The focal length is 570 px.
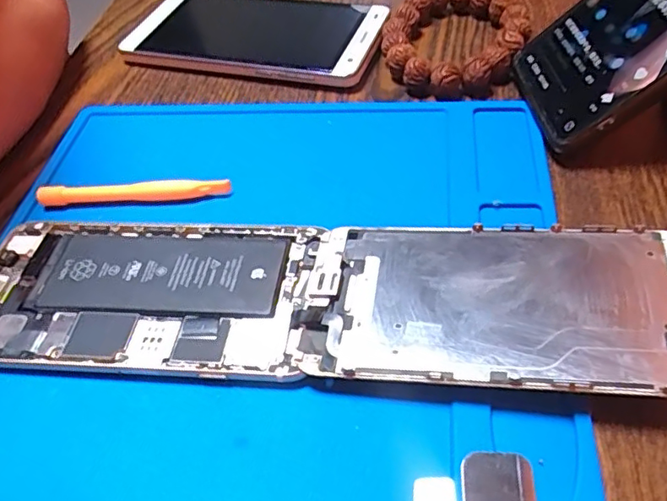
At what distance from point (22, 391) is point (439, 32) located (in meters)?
0.27

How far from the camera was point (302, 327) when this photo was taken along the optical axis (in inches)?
7.57

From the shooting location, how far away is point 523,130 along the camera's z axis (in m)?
0.25

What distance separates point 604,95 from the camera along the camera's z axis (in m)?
0.23

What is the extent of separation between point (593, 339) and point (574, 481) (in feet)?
0.14

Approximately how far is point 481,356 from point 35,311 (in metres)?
0.16

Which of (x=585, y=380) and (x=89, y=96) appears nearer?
(x=585, y=380)

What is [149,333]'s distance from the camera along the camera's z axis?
0.20 meters

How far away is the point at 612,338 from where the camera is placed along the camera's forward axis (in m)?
0.17

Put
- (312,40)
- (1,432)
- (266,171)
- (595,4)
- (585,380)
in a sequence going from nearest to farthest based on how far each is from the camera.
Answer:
(585,380)
(1,432)
(595,4)
(266,171)
(312,40)

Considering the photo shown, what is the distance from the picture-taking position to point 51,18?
312mm

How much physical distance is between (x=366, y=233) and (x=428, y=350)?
0.183ft

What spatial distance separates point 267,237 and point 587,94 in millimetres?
148

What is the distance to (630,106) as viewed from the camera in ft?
0.73

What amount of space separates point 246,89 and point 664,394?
0.800ft

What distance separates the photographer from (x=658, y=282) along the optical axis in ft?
0.58

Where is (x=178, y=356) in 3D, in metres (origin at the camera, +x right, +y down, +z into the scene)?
(-0.052, 0.036, 0.195)

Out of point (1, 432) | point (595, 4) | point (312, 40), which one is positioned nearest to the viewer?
point (1, 432)

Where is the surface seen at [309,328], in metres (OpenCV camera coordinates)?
(-0.008, 0.026, 0.191)

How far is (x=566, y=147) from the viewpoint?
0.24 m

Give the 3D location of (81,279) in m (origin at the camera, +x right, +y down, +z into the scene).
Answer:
(-0.097, 0.011, 0.225)

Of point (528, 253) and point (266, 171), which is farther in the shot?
point (266, 171)
